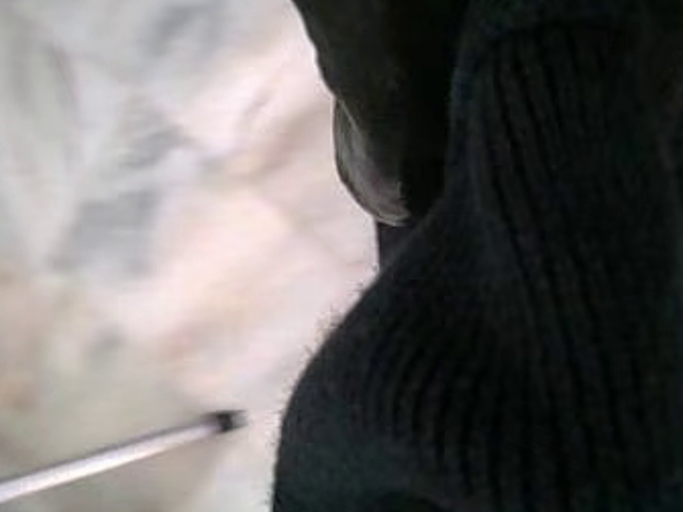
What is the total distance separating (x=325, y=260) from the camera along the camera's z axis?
0.876 m

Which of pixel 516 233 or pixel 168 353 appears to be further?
pixel 168 353

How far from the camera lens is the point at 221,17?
2.939 ft

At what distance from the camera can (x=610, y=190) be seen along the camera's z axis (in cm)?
5.1

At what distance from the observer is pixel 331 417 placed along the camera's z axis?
6.5 centimetres

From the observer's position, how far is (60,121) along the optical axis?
0.996m

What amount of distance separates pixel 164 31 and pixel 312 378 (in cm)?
91.6

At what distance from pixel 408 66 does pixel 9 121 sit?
1.055 meters

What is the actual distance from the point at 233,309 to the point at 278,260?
0.080 m

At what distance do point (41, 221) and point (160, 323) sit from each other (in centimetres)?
20.0

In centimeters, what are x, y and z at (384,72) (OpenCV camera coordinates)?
(0.3, -1.4, 6.4)

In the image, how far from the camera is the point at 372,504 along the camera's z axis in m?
0.065

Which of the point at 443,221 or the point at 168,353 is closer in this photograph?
the point at 443,221

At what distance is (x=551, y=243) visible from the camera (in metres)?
0.051

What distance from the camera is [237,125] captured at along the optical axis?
2.953 feet

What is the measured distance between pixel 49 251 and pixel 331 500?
3.336ft

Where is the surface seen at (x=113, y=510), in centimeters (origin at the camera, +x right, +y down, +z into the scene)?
(-27.6, 31.2, 101.8)

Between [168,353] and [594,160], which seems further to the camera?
[168,353]

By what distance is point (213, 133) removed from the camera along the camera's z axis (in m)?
0.914

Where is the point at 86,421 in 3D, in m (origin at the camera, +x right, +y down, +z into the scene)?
(-0.308, 0.203, 1.028)

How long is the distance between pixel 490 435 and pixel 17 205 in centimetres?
106.4
